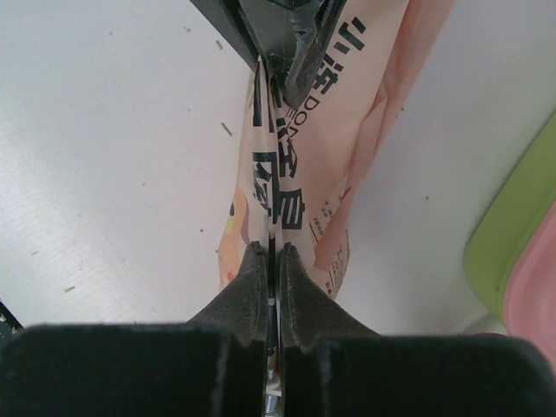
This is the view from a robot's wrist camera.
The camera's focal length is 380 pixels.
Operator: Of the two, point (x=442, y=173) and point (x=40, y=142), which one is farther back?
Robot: Point (x=442, y=173).
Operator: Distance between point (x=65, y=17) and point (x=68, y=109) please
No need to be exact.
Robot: 0.06 m.
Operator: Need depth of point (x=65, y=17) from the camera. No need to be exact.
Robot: 0.25 m.
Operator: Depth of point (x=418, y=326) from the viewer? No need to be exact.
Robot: 0.40 m.
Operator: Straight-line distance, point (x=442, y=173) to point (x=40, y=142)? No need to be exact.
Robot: 0.35 m.
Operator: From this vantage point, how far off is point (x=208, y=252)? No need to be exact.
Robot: 0.32 m.
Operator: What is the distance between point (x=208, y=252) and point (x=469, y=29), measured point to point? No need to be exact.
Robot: 0.32 m.
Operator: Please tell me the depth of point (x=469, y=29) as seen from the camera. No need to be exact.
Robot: 0.35 m.
